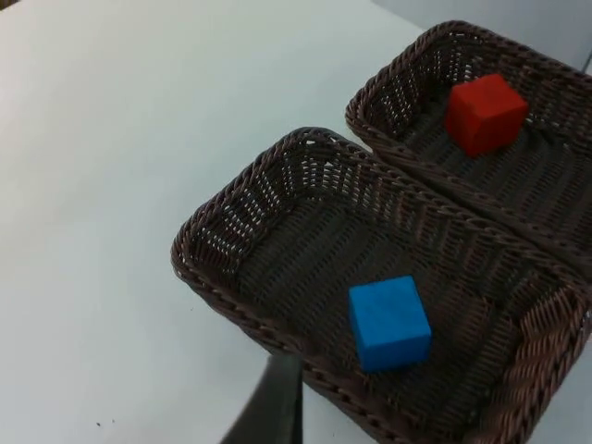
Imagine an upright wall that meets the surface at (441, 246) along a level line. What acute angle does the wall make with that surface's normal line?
around 70°
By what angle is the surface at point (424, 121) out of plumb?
around 88°
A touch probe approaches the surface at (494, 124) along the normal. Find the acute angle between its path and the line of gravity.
around 89°
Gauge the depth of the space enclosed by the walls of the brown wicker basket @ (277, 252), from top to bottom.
around 5cm
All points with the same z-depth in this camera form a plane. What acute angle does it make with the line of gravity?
around 55°
